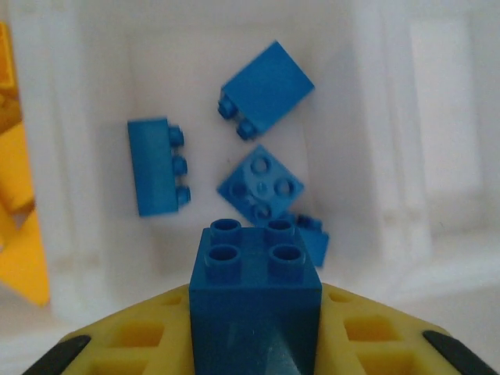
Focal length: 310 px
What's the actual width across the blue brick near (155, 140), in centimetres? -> That'd be about 2.6 centimeters.
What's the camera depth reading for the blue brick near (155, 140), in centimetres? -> Close to 14.9 centimeters.
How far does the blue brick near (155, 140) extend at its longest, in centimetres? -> Probably 4.6 centimeters.
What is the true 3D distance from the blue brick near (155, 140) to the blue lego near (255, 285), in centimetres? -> I get 10.1 centimeters.
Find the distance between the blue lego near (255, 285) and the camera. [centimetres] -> About 7.2 centimeters from the camera.
